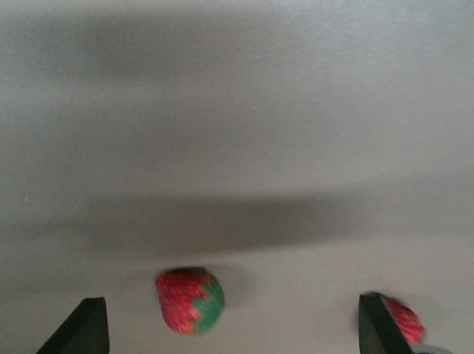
Give me the width of the small red green-topped strawberry located at (191, 299), please. (Unit: cm) Tell me briefly.
Roughly 3.2 centimetres.
